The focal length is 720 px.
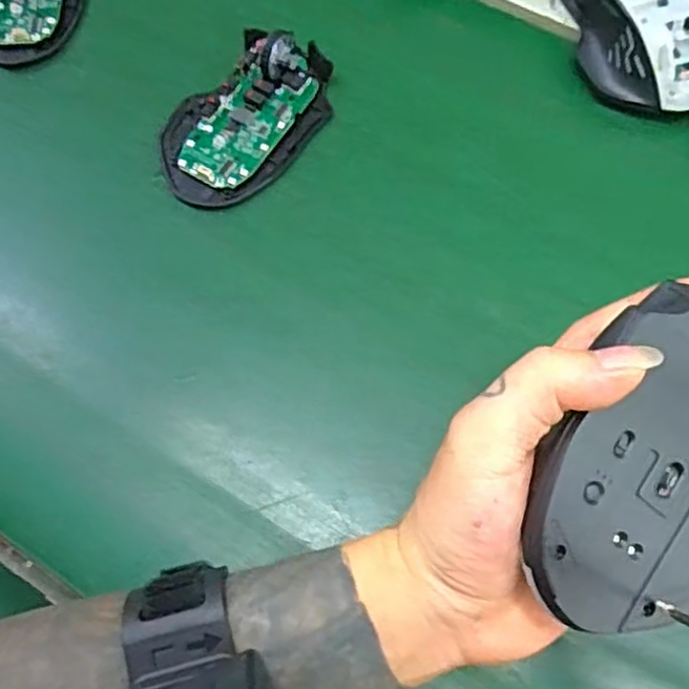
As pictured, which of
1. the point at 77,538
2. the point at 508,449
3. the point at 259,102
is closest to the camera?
the point at 508,449

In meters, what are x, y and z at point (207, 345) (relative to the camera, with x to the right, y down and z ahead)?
(-0.071, 0.001, 0.374)

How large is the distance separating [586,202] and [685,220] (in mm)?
52

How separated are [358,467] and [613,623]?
0.475 ft

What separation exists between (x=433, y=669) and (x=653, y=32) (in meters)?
0.336

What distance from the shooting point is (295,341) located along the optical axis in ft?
1.235

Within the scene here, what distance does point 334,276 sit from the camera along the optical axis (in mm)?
388

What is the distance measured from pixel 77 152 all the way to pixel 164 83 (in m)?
0.066

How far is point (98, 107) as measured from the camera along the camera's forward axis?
429 mm

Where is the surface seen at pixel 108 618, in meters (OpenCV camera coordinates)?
(-0.085, 0.098, 0.256)

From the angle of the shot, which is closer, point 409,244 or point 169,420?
point 169,420

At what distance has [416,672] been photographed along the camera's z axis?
244mm

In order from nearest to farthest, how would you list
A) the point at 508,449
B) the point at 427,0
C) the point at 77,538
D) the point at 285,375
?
1. the point at 508,449
2. the point at 77,538
3. the point at 285,375
4. the point at 427,0

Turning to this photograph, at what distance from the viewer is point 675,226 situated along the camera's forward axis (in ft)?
1.286

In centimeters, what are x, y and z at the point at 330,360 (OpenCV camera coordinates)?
(-0.8, 0.9, 37.1)

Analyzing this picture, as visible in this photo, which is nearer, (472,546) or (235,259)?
(472,546)

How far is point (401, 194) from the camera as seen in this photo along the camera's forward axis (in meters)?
0.403

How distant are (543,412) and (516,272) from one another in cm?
18.3

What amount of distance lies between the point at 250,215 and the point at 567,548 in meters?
0.254

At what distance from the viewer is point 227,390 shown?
0.363 m

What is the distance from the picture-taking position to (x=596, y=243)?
0.392 meters

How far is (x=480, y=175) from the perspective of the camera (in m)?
0.407
